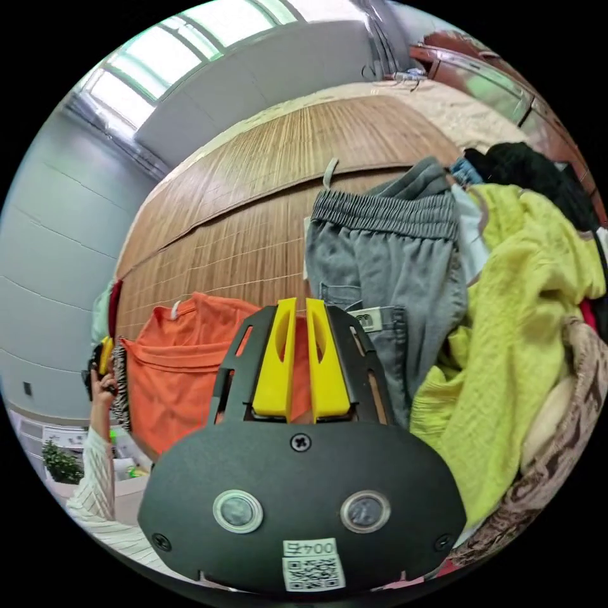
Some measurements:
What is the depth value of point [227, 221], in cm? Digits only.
36.6
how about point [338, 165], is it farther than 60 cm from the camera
No.
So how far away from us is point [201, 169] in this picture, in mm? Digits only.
564
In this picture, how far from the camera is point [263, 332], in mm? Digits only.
91
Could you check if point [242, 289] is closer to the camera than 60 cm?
Yes.
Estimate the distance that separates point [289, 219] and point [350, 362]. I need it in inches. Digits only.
11.8
